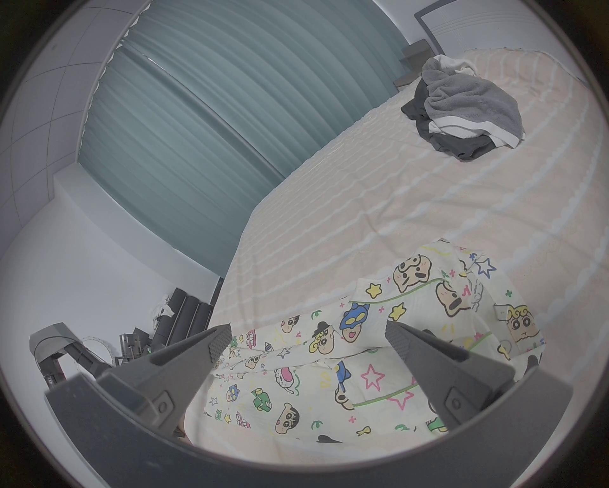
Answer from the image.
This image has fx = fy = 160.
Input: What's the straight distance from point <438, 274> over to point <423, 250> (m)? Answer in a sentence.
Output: In the real scene, point <438, 274> and point <423, 250> are separated by 0.043 m, point to point.
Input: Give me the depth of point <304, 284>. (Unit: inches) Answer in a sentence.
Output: The distance from the camera to point <304, 284> is 13.6 in.
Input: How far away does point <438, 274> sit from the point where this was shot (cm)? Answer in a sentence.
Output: Point <438, 274> appears at a camera distance of 13.1 cm.
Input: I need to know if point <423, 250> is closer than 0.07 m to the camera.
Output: no
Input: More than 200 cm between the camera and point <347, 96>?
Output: no
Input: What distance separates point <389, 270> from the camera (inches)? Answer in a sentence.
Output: From where the picture was taken, point <389, 270> is about 9.0 in away.
